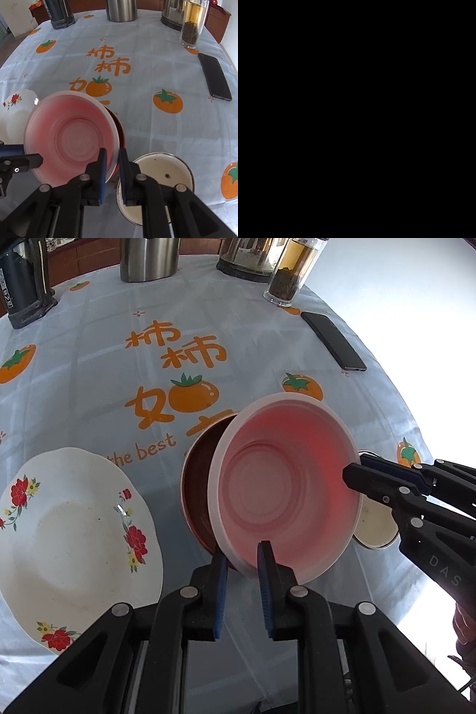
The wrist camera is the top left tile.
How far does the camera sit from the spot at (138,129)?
22.7cm.
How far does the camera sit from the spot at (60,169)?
15.1cm.
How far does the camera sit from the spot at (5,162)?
8.3cm.
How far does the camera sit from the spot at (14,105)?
24.0cm.
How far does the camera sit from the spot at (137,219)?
13.1cm.
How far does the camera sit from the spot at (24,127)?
22.7cm.
